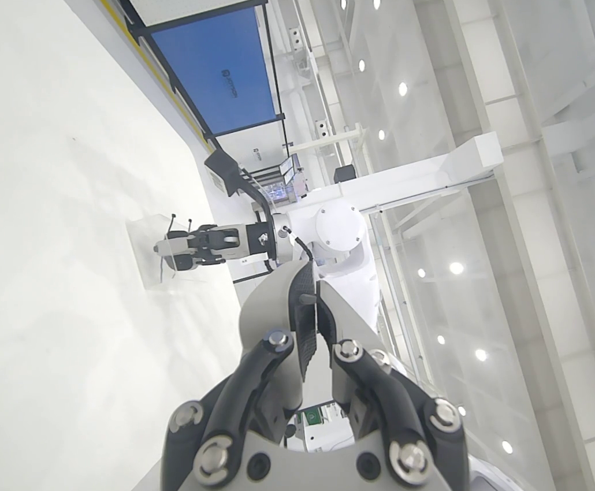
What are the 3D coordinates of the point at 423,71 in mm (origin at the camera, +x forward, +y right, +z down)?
(3486, 1648, -2221)

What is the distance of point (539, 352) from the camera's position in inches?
107.37

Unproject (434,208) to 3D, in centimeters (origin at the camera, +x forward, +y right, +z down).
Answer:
(372.5, 202.3, -51.0)

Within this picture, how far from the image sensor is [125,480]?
0.23m

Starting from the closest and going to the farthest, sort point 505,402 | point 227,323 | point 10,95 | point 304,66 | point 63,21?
point 10,95 < point 63,21 < point 227,323 < point 505,402 < point 304,66

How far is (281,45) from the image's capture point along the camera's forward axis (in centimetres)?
435.5

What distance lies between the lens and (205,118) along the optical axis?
223.0cm

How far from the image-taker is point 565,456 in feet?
8.38

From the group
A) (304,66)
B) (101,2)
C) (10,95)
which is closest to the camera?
(10,95)

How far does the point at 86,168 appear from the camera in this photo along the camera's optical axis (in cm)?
31.1

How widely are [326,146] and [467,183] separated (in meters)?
2.34

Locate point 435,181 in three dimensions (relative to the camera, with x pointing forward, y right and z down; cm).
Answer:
(295.9, 160.5, -71.2)

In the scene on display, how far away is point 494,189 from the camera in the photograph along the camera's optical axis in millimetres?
2931

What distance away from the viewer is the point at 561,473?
2.55 metres

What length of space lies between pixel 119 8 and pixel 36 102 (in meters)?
1.75

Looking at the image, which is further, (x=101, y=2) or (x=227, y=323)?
(x=101, y=2)

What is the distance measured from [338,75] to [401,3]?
51.42 inches

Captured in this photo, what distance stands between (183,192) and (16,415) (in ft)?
1.52

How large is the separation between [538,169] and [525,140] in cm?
33.6

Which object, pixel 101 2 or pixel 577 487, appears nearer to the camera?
pixel 101 2

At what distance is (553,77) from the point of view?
2.55 metres

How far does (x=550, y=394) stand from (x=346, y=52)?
5757 millimetres

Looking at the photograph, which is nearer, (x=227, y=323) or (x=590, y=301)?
(x=227, y=323)
